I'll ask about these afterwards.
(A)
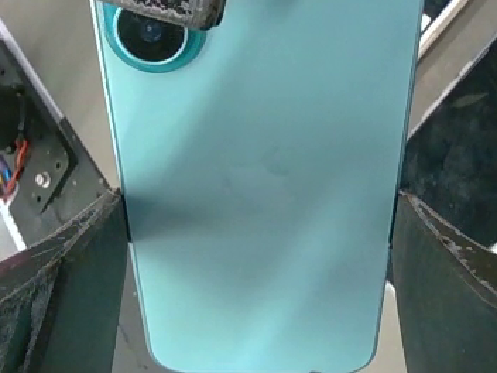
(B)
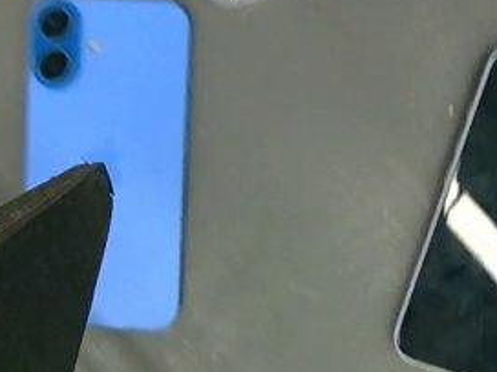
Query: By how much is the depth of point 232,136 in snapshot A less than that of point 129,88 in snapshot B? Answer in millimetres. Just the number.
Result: 184
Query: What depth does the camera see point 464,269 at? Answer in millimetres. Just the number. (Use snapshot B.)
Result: 313
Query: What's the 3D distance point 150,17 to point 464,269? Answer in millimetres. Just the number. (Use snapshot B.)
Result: 175
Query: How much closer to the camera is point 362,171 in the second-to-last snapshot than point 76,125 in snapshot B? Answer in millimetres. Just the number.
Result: 185
